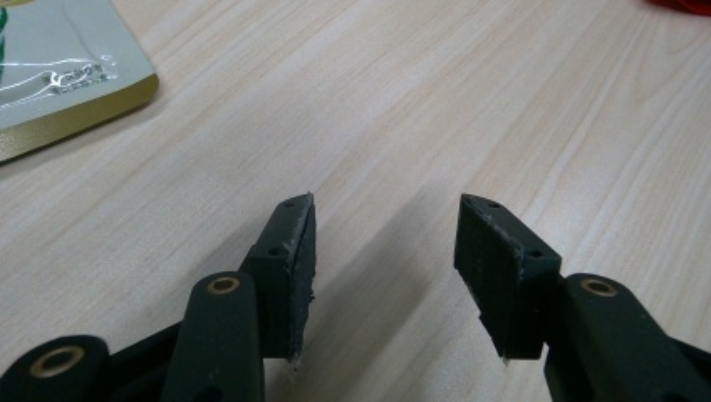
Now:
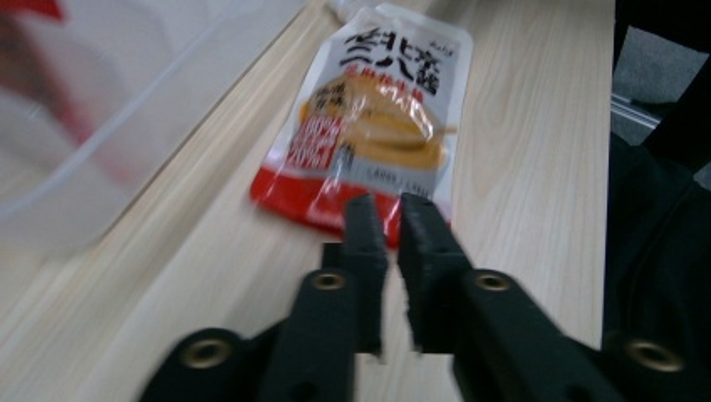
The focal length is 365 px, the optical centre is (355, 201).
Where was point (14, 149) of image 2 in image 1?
out of view
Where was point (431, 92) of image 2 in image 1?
out of view
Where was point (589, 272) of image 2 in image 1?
out of view
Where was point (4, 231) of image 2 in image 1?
out of view
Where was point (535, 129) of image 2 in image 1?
out of view
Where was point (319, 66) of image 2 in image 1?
out of view
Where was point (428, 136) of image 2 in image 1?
out of view
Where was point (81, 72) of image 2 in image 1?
out of view
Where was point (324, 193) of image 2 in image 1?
out of view
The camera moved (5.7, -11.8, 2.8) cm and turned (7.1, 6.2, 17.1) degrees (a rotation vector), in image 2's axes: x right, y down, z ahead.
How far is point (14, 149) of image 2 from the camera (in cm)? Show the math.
In image 1: out of view, so can't triangulate
Estimated depth ≈ 15.3 cm
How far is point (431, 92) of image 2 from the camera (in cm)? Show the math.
In image 1: out of view, so can't triangulate
Estimated depth ≈ 19.7 cm
